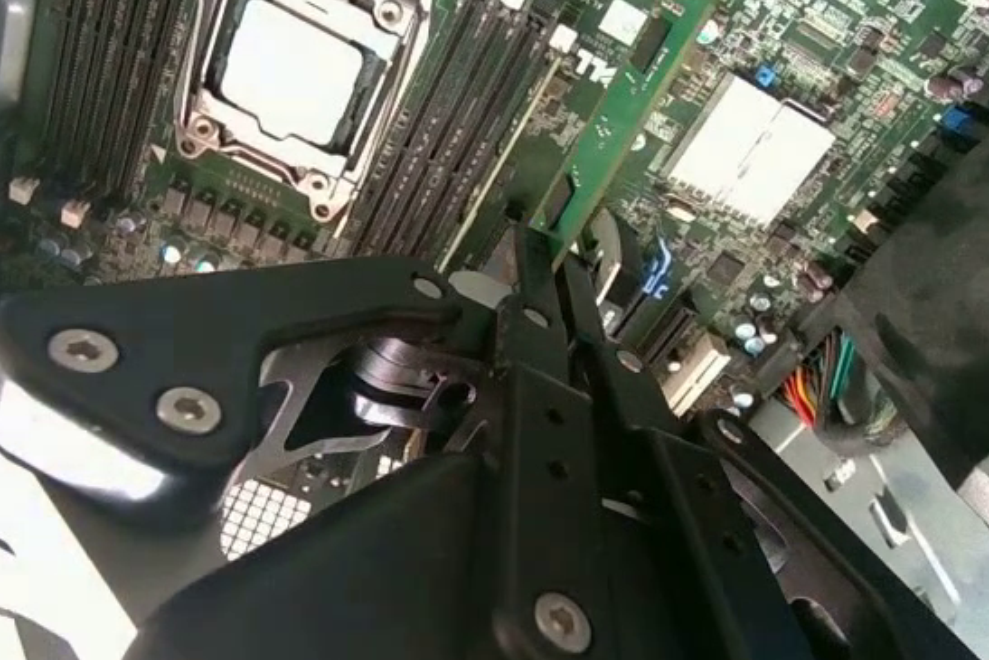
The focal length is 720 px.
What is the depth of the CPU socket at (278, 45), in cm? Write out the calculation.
Physical size ≈ 7.6 cm
Endpoints: (198, 6), (398, 103)
Apparent size = √((398 − 198)² + (103 − 6)²) = 222 px
Depth = focal length × physical size ÷ apparent size = 720 × 7.6 ÷ 222 = 24.6 cm
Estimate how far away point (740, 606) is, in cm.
7.6
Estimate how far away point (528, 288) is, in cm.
13.6
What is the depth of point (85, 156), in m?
0.28
